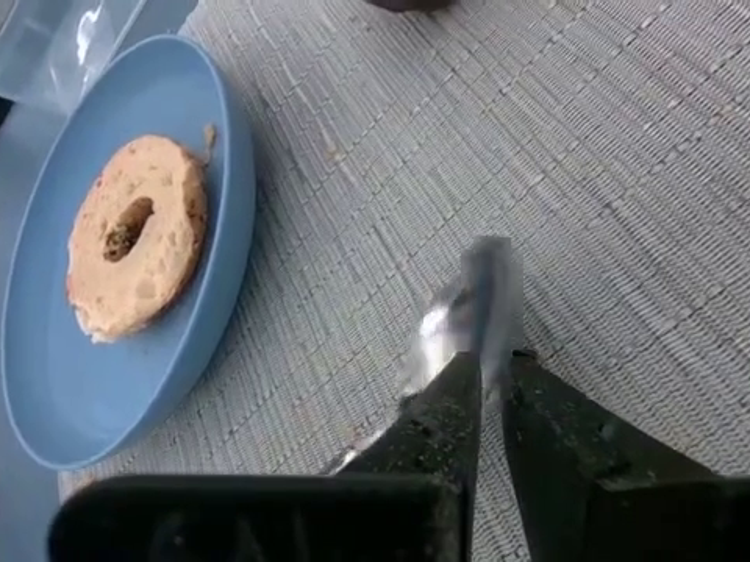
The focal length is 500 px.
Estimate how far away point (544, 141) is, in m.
0.146
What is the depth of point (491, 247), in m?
0.142
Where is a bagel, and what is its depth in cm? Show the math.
Location: (160, 180)
Opposite edges: (88, 335), (182, 148)
Size in pixels = √((182 - 88)² + (335 - 148)²) = 209 px
Real size ≈ 9.5 cm
Distance from the camera = focal length × real size / size in pixels = 500 × 9.5 / 209 = 22.7 cm
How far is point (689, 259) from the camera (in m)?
0.117
